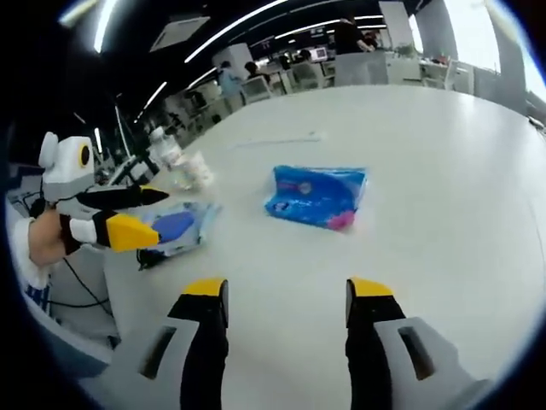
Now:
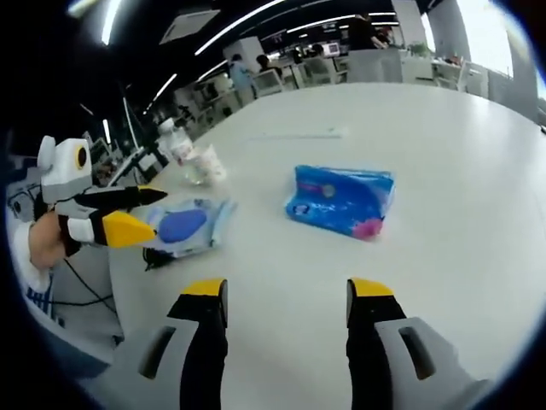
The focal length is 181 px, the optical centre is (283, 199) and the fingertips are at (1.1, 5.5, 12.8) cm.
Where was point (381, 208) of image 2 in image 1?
[354, 201]
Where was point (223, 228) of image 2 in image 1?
[209, 227]
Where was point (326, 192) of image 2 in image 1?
[303, 189]
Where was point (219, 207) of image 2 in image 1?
[206, 209]
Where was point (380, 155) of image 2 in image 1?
[359, 155]
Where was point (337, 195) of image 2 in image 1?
[313, 191]
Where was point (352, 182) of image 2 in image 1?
[328, 179]
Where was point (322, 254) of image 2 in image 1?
[298, 246]
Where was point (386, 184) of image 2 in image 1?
[358, 178]
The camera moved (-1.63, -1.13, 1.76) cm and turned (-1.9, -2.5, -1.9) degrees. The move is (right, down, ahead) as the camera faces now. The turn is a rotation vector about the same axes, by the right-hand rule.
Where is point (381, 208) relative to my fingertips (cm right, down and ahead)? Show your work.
In image 1: (354, 201)
Lens distortion: too large to triangulate
Depth: about 18.3 cm
Right of the camera: about 11.1 cm
Down from the camera: about 1.0 cm
From the fingertips = (right, down, depth) - fingertips = (11.1, 1.0, 18.3) - (1.1, 5.5, 12.8) = (10.0, -4.5, 5.5) cm
If I closed now, would that point be between the fingertips? no
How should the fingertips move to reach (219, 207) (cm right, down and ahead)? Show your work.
In image 1: (206, 209)
Lens distortion: small
Corrected for the turn = (206, 209) rotated by (1.9, 2.5, 1.9) degrees = (215, 200)
Shift in y = 200 - 207 = -7 px, too small to triangulate
Depth: about 28.4 cm
Right of the camera: about -10.4 cm
Down from the camera: about 1.3 cm
From the fingertips = (right, down, depth) - fingertips = (-10.4, 1.3, 28.4) - (1.1, 5.5, 12.8) = (-11.5, -4.2, 15.6) cm
If I closed now, would that point be between the fingertips? no
